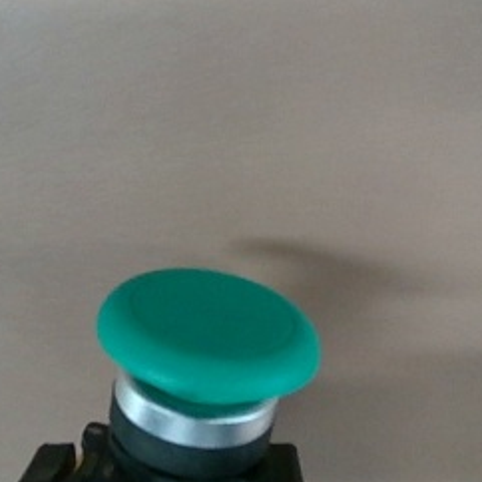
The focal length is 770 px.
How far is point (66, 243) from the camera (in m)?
0.175
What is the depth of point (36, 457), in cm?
15.4
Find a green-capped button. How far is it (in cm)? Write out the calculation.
Position in the image: (212, 337)
Edge pixels: (100, 337), (317, 337)
Size in pixels = 317 - 100 = 217 px
Real size ≈ 3.9 cm
Distance = focal length * real size / size in pixels = 770 * 3.9 / 217 = 13.8 cm
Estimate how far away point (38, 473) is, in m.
0.146
